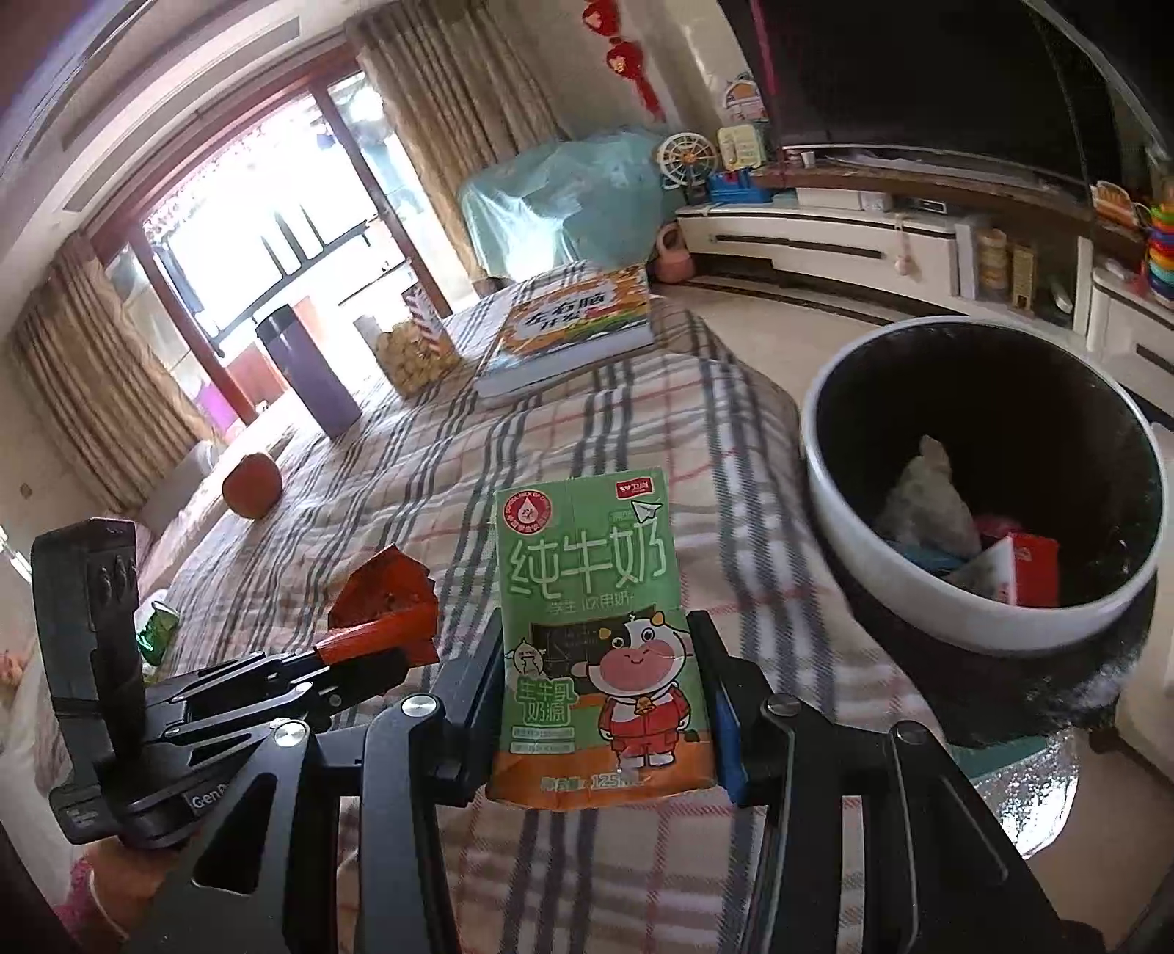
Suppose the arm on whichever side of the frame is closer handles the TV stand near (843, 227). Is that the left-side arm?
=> no
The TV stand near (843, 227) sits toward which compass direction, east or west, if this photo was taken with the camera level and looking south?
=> west
